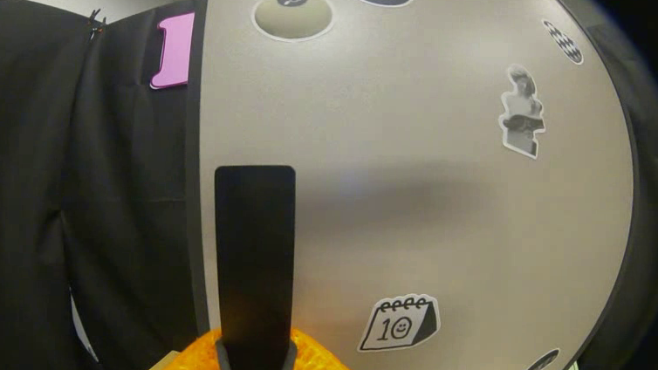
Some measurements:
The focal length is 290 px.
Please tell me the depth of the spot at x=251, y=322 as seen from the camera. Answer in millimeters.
96 millimeters
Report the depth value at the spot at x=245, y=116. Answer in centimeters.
13 centimeters
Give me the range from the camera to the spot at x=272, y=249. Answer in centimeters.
10 centimeters
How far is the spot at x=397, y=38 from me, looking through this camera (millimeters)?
132 millimeters
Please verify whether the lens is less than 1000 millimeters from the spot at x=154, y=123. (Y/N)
Y
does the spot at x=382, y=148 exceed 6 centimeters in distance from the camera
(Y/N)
Y
